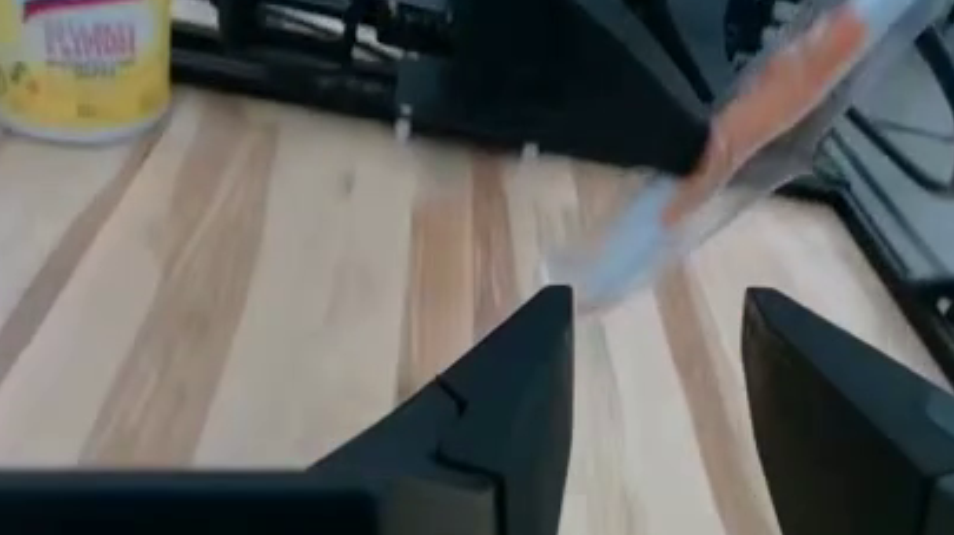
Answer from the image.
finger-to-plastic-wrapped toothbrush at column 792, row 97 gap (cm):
4.0
